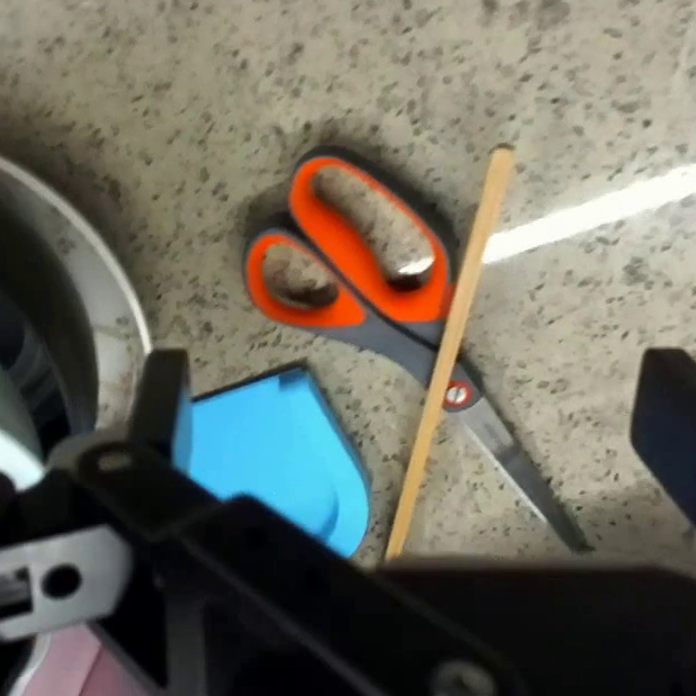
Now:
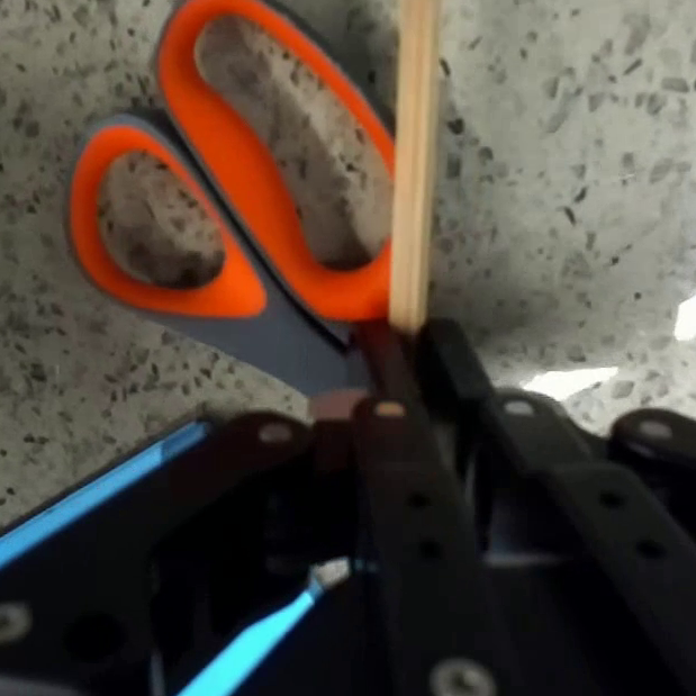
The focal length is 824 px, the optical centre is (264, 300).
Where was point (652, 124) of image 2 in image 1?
[586, 257]
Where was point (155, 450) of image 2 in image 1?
[276, 380]
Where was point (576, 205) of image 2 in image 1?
[536, 290]
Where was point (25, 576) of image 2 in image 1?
on the gripper
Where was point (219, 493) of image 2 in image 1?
on the gripper
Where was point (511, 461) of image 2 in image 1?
on the gripper
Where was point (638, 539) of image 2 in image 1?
on the gripper
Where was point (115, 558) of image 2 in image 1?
on the gripper
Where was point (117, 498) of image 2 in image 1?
on the gripper
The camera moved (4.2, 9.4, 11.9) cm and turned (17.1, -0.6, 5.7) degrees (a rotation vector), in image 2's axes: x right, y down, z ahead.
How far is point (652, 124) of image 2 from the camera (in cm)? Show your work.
Same point in image 1: (586, 257)
Lens distortion: small
With the camera's turn undone = (586, 257) rotated by (-17.1, 0.6, -5.7) degrees = (610, 473)
Shift in y = 473 - 124 = 349 px
Pixels from centre = 473 - 300 = 173 px
Depth = (focal length * move down - pixels from centre * move ahead) / shift = (824 * 9.4 - 173 * 11.9) / 349 = (7745.6 - 2058.7) / 349 = 5686.9 / 349 = 16.3 cm
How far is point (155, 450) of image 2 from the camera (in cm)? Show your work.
Same point in image 1: (276, 380)
Lens distortion: small
With the camera's turn undone = (276, 380) rotated by (-17.1, 0.6, -5.7) degrees = (307, 641)
Shift in y = 641 - 450 = 191 px
Pixels from centre = 641 - 300 = 341 px
Depth = (focal length * move down - pixels from centre * move ahead) / shift = (824 * 9.4 - 341 * 11.9) / 191 = (7745.6 - 4057.9) / 191 = 3687.7 / 191 = 19.3 cm
